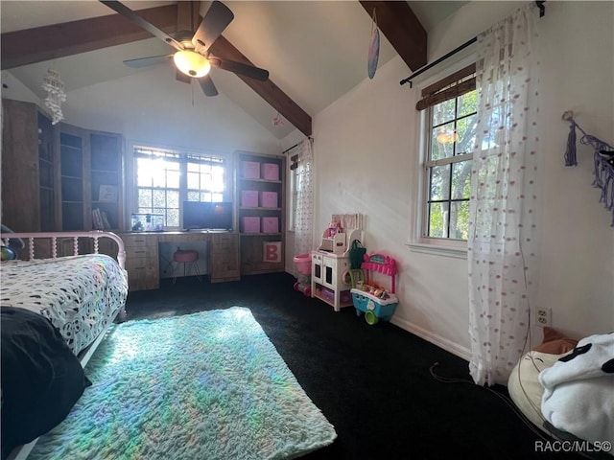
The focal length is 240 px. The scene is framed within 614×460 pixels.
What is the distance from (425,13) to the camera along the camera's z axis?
193 cm

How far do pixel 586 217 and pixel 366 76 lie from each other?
228 centimetres

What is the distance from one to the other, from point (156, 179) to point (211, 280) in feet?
6.28

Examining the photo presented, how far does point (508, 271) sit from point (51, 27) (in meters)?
4.33

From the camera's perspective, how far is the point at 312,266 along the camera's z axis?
10.6 ft

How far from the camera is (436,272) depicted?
2.02 metres

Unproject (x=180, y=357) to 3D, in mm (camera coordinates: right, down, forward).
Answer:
(-916, 930, 1745)

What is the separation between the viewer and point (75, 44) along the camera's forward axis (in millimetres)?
2369

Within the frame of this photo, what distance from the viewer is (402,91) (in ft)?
7.43

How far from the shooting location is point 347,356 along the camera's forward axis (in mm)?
1818

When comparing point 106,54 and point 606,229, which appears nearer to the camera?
point 606,229

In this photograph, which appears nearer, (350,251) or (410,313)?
(410,313)

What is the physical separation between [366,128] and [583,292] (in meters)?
2.21

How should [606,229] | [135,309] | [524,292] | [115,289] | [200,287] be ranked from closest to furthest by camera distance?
[606,229] < [524,292] < [115,289] < [135,309] < [200,287]

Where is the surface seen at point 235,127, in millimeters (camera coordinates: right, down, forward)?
(-1319, -1886, 4434)

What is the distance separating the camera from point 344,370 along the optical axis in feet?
5.44

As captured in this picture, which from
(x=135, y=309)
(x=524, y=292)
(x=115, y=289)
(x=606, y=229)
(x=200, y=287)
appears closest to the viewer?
(x=606, y=229)

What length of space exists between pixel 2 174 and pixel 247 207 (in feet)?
8.99

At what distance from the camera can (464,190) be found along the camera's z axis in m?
1.93

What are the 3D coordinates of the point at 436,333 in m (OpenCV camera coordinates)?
(1.08, 0.88, 2.02)

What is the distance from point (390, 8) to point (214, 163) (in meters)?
3.45

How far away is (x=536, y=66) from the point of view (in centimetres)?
138

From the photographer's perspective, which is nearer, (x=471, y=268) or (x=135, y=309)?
(x=471, y=268)
